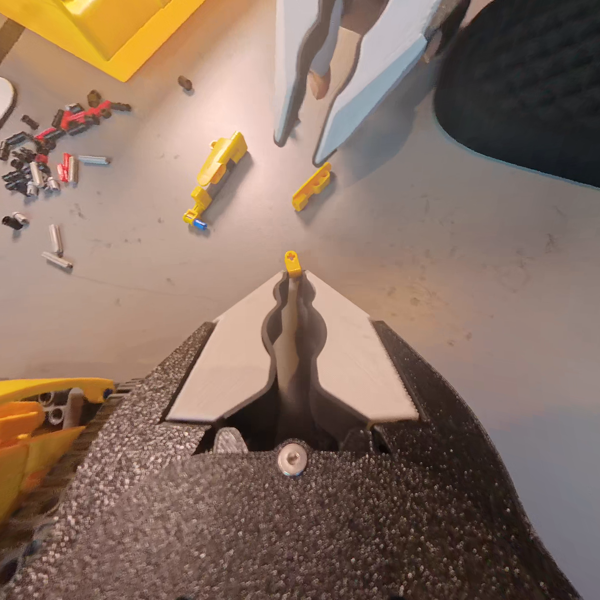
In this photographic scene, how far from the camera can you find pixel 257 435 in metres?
0.14

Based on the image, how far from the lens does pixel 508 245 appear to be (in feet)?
0.49

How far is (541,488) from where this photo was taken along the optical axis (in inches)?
4.72

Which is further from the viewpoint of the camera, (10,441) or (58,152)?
(58,152)

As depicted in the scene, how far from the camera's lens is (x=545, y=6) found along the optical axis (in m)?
0.16

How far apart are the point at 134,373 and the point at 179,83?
0.739 feet

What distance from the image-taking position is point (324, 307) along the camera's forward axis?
0.10 meters

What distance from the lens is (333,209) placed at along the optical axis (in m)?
0.17

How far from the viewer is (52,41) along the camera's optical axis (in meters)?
0.23

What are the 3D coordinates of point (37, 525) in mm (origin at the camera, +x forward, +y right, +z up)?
(73, -76, -66)

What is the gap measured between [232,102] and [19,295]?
0.21 metres

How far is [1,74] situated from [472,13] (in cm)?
41.4

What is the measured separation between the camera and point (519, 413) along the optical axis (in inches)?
5.05

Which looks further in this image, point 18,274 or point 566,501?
point 18,274

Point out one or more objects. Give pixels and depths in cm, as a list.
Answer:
- small yellow connector (293, 263): 14.9 cm
- grey counter (422, 259): 15.3 cm

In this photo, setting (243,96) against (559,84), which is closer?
(559,84)

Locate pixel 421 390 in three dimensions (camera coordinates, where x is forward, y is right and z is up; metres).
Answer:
(0.071, 0.034, -0.025)

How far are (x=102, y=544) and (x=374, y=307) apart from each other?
0.14 metres
